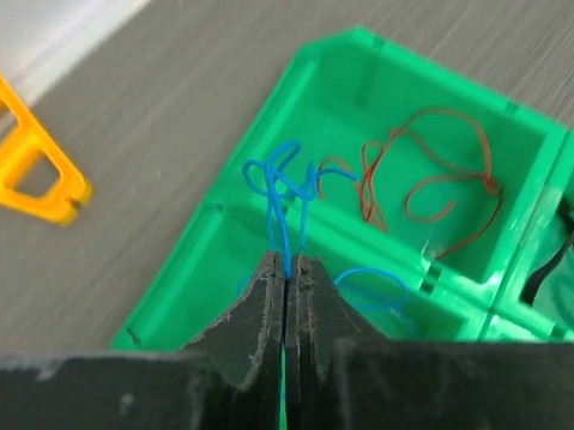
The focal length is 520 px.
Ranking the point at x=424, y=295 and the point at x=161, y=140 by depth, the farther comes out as the point at x=161, y=140.
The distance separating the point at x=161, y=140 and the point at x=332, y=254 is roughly 7 inches.
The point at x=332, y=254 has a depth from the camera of 11 inches.
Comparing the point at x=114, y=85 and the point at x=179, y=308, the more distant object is the point at x=114, y=85.
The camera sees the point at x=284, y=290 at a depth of 4 inches.
